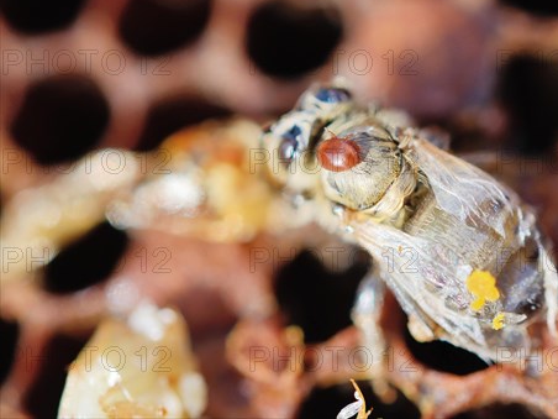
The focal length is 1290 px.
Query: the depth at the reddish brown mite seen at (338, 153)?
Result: The depth is 5 centimeters.
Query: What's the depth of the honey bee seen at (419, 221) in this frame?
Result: Somewhere near 5 centimeters.
